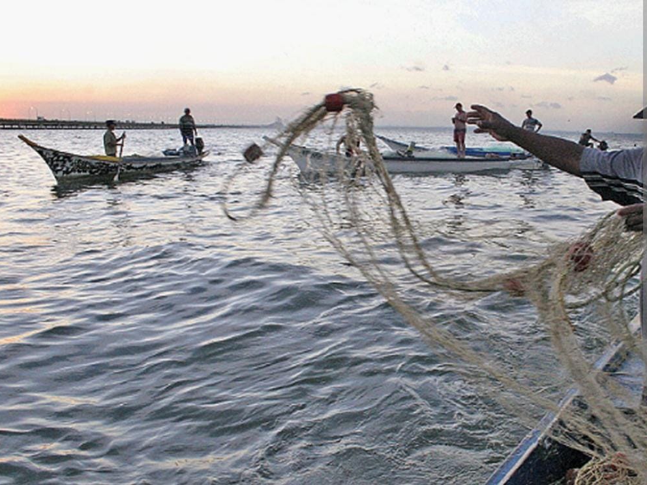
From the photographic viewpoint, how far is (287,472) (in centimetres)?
392

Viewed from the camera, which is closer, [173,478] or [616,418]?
[616,418]

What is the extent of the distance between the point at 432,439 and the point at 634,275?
1.86 m

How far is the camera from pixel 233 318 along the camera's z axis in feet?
21.5

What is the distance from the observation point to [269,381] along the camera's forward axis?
5.14 m

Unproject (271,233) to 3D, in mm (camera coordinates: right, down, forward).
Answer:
(-919, -168, 11095)

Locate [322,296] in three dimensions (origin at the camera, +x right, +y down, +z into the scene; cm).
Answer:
(-1, 63, 726)

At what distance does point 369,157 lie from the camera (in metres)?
2.66

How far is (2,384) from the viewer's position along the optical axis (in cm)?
505

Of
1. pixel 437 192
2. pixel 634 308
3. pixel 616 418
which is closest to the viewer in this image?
pixel 616 418

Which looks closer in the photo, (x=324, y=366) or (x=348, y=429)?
(x=348, y=429)

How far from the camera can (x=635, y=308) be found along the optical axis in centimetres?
624

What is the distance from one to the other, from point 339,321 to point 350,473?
8.83 ft

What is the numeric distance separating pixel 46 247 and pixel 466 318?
6.97 meters

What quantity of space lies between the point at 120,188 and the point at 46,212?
15.5ft

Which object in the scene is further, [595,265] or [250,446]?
[250,446]

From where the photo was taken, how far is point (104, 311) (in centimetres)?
674

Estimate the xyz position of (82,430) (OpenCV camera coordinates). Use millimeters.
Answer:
(-1689, 1319, 4389)

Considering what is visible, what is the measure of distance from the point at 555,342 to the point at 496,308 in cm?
433

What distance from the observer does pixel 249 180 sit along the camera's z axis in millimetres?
21440

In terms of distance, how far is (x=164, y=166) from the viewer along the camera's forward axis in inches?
879

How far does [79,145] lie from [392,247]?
5923 cm

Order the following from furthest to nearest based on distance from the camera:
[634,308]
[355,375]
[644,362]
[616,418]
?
[634,308]
[355,375]
[644,362]
[616,418]
